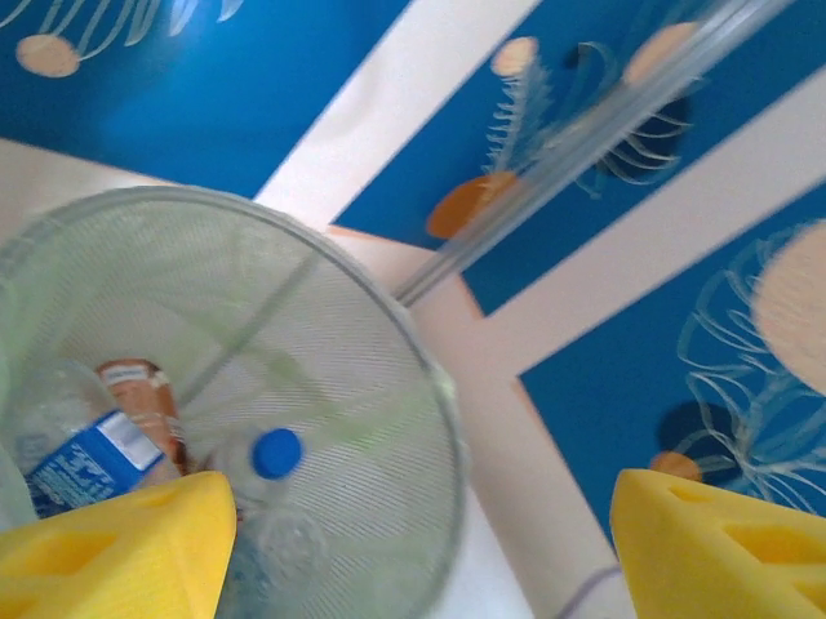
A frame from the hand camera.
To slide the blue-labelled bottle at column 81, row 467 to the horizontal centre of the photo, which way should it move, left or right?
right

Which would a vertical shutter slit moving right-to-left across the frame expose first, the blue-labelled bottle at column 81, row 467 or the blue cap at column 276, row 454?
the blue cap

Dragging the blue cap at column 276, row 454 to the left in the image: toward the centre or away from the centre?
away from the centre

